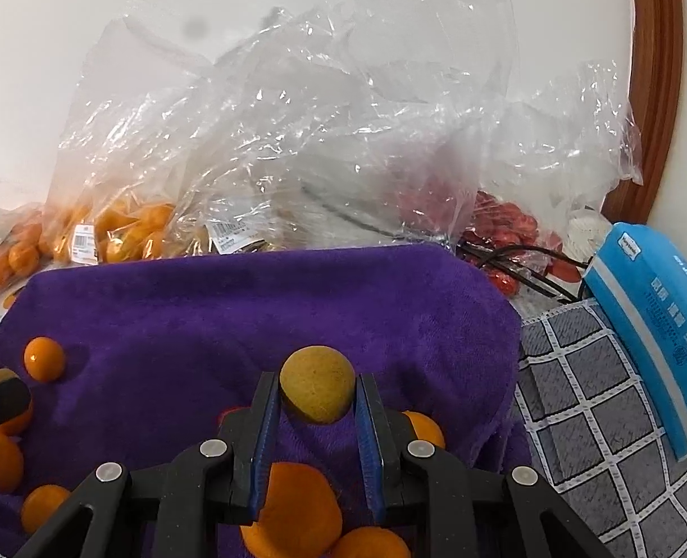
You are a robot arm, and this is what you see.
Operator: Distance of the point at column 113, row 146 from the lens in inches? A rough figure will do. Reply in plain English.
Robot: From the viewpoint of this photo, the point at column 113, row 146 is 9 in away.
Operator: Distance from camera: which is greater, the point at column 289, row 372 or the point at column 397, row 334? Reply in plain English.
Robot: Comparing the point at column 397, row 334 and the point at column 289, row 372, the more distant object is the point at column 397, row 334.
Operator: What's the range from the camera to the point at column 471, row 170 in inches? A rough figure will do. Reply in plain English.
Robot: The camera sees the point at column 471, row 170 at a depth of 8 in.
